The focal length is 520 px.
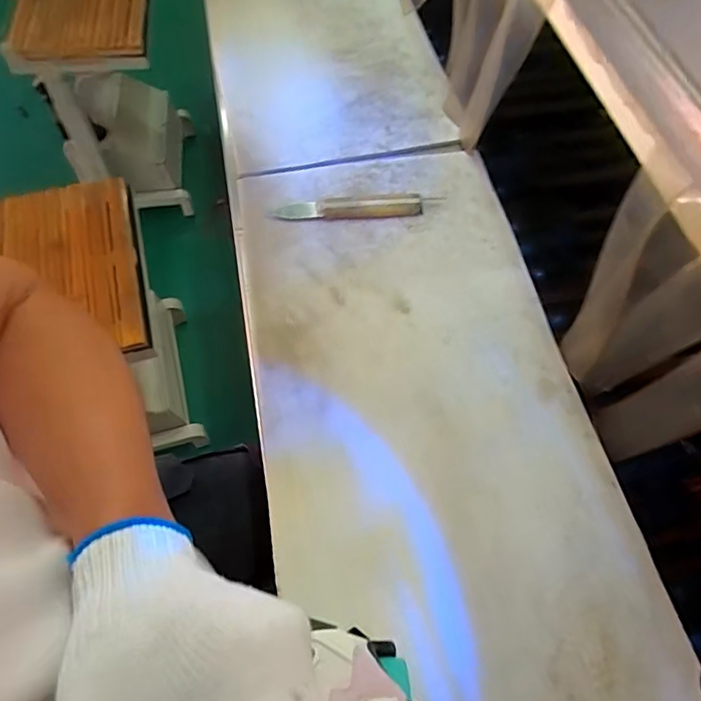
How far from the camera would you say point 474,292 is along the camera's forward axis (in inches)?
21.46

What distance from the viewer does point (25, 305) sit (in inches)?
12.87

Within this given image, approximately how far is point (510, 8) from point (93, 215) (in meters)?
0.734

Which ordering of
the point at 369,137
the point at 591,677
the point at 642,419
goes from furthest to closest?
the point at 369,137 > the point at 642,419 > the point at 591,677

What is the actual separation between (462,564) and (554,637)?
84 mm

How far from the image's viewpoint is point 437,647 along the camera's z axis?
40.5 cm

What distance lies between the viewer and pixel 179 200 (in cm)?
153.0

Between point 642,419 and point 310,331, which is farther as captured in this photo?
point 310,331

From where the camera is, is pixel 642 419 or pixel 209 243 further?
pixel 209 243

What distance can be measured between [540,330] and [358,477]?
238mm

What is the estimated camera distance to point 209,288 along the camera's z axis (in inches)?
73.29

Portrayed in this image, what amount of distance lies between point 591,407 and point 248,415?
3.546 feet

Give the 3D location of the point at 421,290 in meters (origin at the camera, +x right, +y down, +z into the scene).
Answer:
(0.075, -0.063, 0.546)

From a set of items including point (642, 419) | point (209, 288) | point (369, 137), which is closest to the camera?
point (642, 419)

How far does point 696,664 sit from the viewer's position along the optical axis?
39.0 centimetres

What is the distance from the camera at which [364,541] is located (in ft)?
1.448

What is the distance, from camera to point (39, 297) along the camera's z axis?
33.2 centimetres

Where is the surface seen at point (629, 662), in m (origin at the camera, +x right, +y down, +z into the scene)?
(0.209, 0.235, 0.390)

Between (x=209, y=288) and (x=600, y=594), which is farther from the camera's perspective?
(x=209, y=288)

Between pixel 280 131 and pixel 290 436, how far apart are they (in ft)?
1.366

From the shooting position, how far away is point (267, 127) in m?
0.683

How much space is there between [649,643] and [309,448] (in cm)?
30.7

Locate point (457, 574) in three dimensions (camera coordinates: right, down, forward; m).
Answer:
(0.088, 0.185, 0.428)
